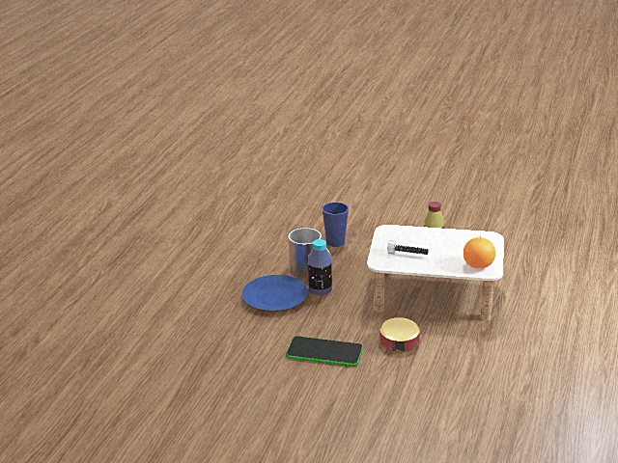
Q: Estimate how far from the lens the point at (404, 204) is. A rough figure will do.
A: About 2.7 meters from the camera.
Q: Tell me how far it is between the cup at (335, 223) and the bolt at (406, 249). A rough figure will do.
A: About 0.3 meters.
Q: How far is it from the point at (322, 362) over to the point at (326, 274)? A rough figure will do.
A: About 0.3 meters apart.
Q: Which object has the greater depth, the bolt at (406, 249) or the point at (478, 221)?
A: Farther: the point at (478, 221)
